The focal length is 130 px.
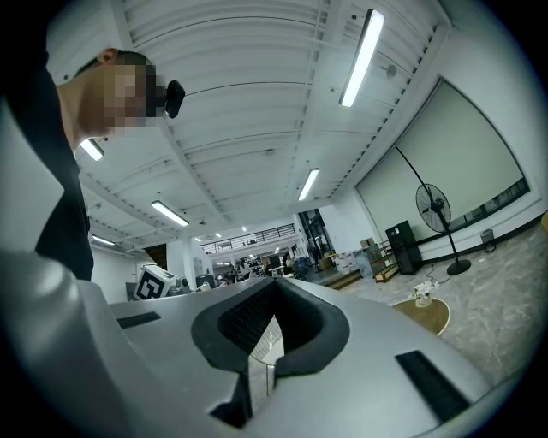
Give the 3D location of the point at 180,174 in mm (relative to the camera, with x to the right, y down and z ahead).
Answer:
(-1693, -755, 1960)

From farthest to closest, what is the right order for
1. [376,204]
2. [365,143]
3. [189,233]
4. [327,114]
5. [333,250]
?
[333,250] > [189,233] > [376,204] > [365,143] > [327,114]

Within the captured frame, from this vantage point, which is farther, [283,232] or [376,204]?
[283,232]

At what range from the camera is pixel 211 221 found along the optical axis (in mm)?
3906

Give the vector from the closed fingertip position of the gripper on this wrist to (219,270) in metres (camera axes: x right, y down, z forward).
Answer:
(-2.152, 2.065, 4.530)

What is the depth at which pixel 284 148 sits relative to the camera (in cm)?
215.0

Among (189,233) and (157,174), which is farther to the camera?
(189,233)

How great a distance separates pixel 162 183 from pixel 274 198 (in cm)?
280.0

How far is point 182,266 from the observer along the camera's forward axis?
12.188ft

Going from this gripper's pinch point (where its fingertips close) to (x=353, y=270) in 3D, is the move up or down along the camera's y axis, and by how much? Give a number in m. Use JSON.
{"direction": "down", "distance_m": 1.722}

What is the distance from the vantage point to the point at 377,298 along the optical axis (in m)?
1.75

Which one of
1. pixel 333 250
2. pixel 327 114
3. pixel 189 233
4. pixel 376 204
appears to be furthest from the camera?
pixel 333 250

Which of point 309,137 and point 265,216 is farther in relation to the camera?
point 265,216

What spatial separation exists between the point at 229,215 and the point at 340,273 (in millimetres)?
4132

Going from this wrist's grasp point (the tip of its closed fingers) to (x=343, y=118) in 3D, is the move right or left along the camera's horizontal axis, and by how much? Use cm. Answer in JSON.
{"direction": "right", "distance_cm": 119.4}

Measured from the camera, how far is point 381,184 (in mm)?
2791

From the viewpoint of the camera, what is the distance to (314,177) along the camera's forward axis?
2637 mm

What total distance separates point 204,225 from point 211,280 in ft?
6.09

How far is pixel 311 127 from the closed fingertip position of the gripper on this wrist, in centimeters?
223.6

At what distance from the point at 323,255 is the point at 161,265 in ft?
20.79

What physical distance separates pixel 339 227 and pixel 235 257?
4.25 m

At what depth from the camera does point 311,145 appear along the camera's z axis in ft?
7.27

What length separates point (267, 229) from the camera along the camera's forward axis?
5021 millimetres

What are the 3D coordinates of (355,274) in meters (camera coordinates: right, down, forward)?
(2.513, 1.778, 3.432)

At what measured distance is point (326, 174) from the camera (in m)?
3.35

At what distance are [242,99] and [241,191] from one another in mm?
1995

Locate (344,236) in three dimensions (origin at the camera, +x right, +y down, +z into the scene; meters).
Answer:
(2.712, 0.762, 4.624)
